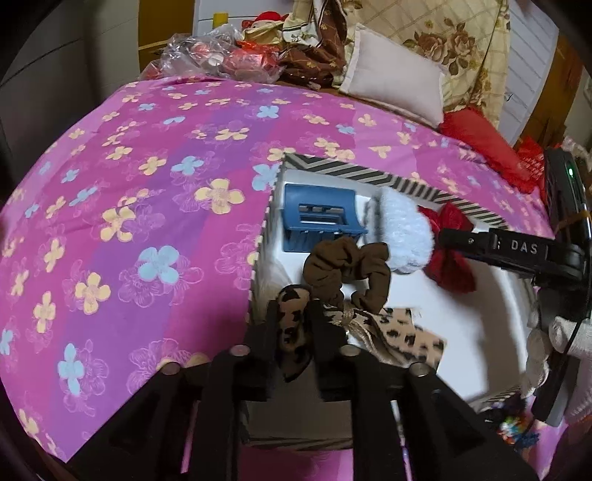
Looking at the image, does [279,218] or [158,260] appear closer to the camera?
[158,260]

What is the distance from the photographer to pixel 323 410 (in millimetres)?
117

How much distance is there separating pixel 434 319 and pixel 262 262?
0.15 metres

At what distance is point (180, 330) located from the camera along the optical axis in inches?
5.27

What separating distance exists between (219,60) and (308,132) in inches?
21.64

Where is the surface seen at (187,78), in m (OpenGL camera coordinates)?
(-0.293, 0.456, -0.430)

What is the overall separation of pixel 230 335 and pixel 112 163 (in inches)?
11.21

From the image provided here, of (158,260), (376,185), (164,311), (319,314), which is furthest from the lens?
(376,185)

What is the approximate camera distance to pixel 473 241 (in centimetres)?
14.6

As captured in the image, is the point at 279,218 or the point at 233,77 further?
the point at 233,77

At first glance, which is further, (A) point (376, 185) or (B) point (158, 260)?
(A) point (376, 185)

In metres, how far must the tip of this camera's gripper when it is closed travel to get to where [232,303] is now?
0.05

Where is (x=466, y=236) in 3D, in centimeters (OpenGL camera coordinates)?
(14.4, 1.0, -15.3)

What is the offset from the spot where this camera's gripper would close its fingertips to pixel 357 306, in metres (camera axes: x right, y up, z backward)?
(0.040, -0.003, -0.010)

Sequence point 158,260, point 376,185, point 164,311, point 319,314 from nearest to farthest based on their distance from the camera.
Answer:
point 319,314 < point 164,311 < point 158,260 < point 376,185

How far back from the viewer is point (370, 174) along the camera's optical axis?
0.21 m

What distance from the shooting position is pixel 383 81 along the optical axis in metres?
0.57

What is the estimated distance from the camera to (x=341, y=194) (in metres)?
0.19

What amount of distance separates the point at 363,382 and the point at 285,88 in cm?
59.0

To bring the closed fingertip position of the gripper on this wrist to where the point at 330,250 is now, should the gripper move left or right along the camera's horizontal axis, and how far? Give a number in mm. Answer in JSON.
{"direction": "right", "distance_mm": 22}

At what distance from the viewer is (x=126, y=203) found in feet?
0.61

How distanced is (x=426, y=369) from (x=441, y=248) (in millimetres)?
159

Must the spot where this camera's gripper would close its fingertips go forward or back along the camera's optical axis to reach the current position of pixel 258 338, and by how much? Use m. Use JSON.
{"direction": "back", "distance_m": 0.044}

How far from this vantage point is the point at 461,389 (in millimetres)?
128

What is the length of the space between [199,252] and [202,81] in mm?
563

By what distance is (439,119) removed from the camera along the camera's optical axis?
604 millimetres

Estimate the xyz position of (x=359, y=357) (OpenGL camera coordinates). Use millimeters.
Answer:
(23, -39, -73)
